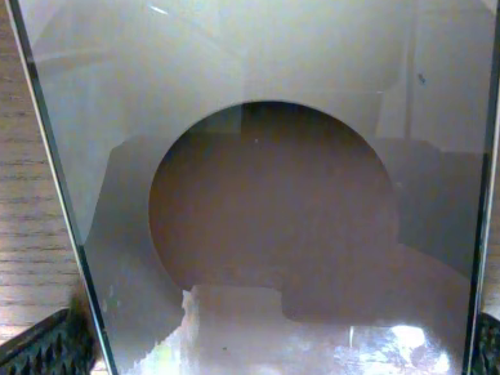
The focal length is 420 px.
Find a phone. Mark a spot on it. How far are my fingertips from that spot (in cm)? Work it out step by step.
Where the fingertips would meet: at (281, 335), depth ≈ 9.5 cm
Phone: at (266, 89), depth ≈ 6.9 cm
Forward = object depth - fingertip depth = 6.9 - 9.5 = -2.6 cm
Right of the fingertips ≈ -0.2 cm
Down from the fingertips ≈ -5.0 cm
Straight-line distance = sqrt(forward^2 + right^2 + down^2) = sqrt((-2.6)^2 + (-0.2)^2 + (-5.0)^2) = 5.6 cm
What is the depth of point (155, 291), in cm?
8.4
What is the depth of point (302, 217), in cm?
7.8
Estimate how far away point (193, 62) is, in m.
0.068
